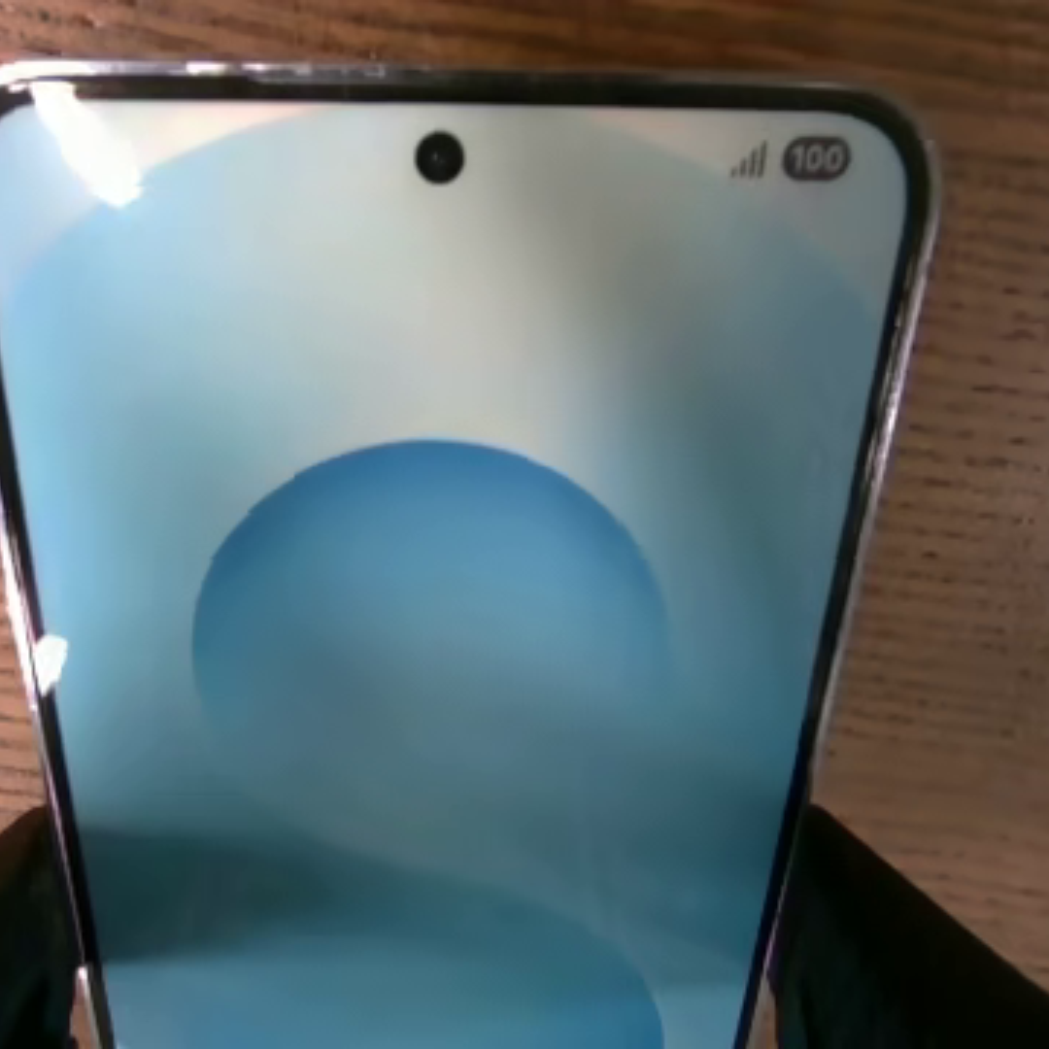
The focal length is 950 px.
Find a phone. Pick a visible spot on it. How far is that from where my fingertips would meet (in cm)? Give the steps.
Where the fingertips would meet: at (426, 861), depth ~ 9.5 cm
Phone: at (438, 336), depth ~ 6.5 cm
Ahead = object depth - fingertip depth = 6.5 - 9.5 = -3.0 cm
Right of the fingertips ~ 0.1 cm
Down from the fingertips ~ -4.7 cm
Total distance = sqrt(ahead**2 + right**2 + down**2) = sqrt((-3.0)**2 + 0.1**2 + (-4.7)**2) = 5.6 cm
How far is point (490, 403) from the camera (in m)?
0.07
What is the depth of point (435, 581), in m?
0.07
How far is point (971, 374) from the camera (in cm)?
8.1
